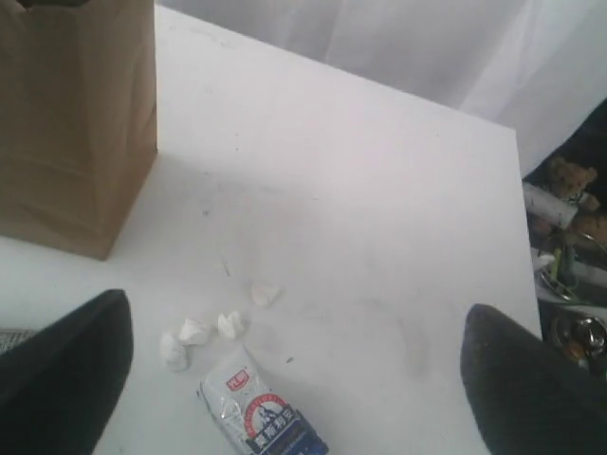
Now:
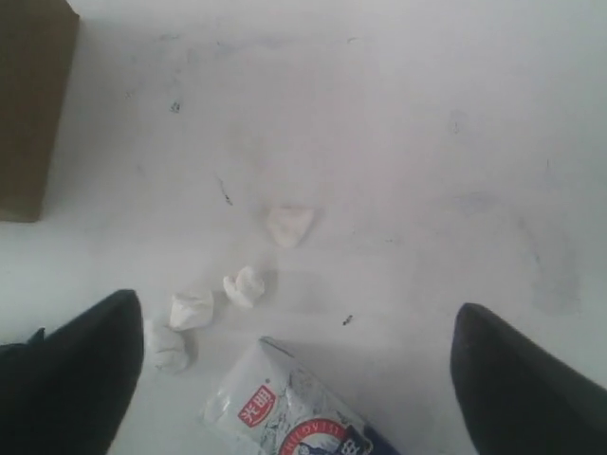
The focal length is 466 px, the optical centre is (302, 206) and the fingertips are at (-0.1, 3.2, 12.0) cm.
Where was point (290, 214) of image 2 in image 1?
[266, 285]
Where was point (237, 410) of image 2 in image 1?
[225, 380]
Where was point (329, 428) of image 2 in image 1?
[277, 400]
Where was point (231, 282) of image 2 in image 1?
[225, 318]
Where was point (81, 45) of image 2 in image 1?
[155, 167]
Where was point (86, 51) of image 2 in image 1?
[158, 171]
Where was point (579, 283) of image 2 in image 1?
[429, 362]
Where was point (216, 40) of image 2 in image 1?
[236, 182]
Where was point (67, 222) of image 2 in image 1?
[124, 265]
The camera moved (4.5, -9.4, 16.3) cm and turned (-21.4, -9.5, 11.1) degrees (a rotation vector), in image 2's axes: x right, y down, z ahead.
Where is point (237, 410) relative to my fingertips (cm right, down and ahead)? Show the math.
Same point in image 1: (225, 380)
Lens distortion: small
Corrected for the turn = (225, 380) rotated by (21.4, 9.5, -11.1) degrees = (322, 202)
Shift in y = 202 - 410 = -208 px
Pixels from centre = 202 - 206 = -4 px
Depth = (focal length × move down - pixels from centre × move ahead) / shift = (466 × (-9.4) - (-4) × 16.3) / (-208) = (-4380.4 - (-65.2)) / (-208) = -4315.2 / (-208) = 20.7 cm
Right of the camera = (x - centre x) × depth / focal length = (237 - 302) × 20.7 / 466 = -2.9 cm
Down from the camera = (y - centre y) × depth / focal length = (410 - 206) × 20.7 / 466 = 9.1 cm
From the fingertips = (right, down, depth) - fingertips = (-2.9, 9.1, 20.7) - (-0.1, 3.2, 12.0) = (-2.8, 5.9, 8.7) cm
Between the fingers? no
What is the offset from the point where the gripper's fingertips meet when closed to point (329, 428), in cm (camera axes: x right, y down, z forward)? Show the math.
Same point in image 1: (277, 400)
Lens distortion: small
Corrected for the turn = (277, 400) rotated by (21.4, 9.5, -11.1) degrees = (373, 211)
Shift in y = 211 - 428 = -217 px
Pixels from centre = 211 - 206 = 5 px
Depth = (focal length × move down - pixels from centre × move ahead) / shift = (466 × (-9.4) - 5 × 16.3) / (-217) = (-4380.4 - 81.5) / (-217) = -4461.9 / (-217) = 20.6 cm
Right of the camera = (x - centre x) × depth / focal length = (329 - 302) × 20.6 / 466 = 1.2 cm
Down from the camera = (y - centre y) × depth / focal length = (428 - 206) × 20.6 / 466 = 9.8 cm
From the fingertips = (right, down, depth) - fingertips = (1.2, 9.8, 20.6) - (-0.1, 3.2, 12.0) = (1.3, 6.6, 8.6) cm
Between the fingers? no
